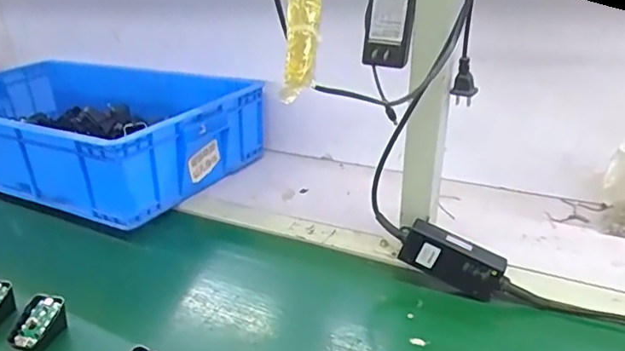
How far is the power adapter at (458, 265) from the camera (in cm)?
65.0
